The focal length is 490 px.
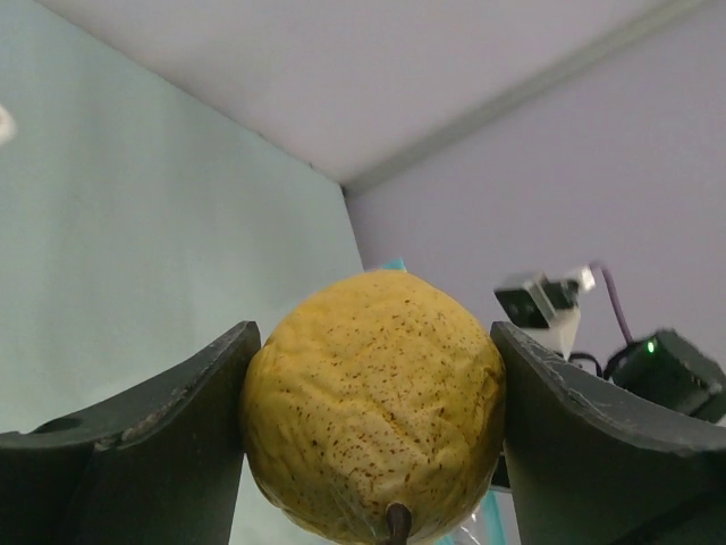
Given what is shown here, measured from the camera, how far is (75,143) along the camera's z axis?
520 millimetres

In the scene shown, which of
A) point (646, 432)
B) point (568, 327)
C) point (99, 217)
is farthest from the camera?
point (99, 217)

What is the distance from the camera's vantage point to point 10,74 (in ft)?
1.610

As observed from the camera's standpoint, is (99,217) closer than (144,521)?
No

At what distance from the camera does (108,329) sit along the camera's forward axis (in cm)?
46.8

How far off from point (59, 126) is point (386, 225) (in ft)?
2.186

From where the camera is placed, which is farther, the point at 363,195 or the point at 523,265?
the point at 363,195

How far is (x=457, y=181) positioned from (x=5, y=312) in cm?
80.1

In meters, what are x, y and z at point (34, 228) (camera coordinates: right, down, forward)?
(-0.294, -0.039, 0.447)

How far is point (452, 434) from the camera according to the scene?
0.330ft

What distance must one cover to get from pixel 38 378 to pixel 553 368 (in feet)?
1.404

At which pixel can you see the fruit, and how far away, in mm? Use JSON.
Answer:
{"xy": [374, 397], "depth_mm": 101}

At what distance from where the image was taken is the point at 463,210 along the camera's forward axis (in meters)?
0.980

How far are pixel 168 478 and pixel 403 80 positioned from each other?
84.1 centimetres

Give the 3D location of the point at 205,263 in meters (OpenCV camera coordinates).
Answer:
(-0.194, -0.011, 0.615)

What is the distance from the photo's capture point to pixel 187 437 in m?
0.092

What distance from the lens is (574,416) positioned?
8.4 cm

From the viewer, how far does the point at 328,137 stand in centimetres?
92.5
